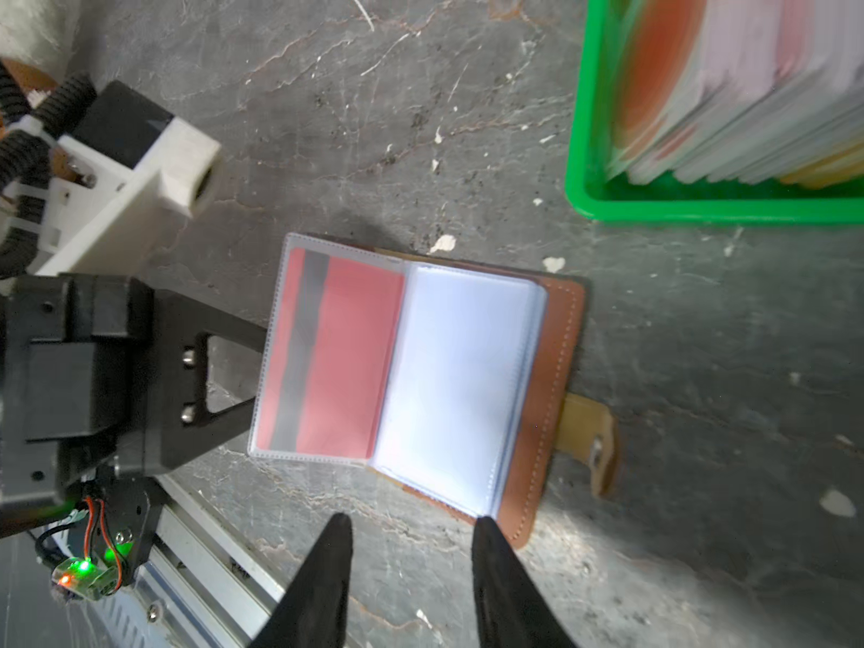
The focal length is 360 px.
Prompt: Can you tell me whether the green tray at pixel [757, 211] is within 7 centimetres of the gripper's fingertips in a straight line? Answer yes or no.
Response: no

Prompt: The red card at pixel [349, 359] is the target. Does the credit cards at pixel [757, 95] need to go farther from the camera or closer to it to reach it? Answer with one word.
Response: farther

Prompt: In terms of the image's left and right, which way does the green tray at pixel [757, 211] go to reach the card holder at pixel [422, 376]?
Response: left

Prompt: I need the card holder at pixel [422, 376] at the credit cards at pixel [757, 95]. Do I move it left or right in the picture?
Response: right

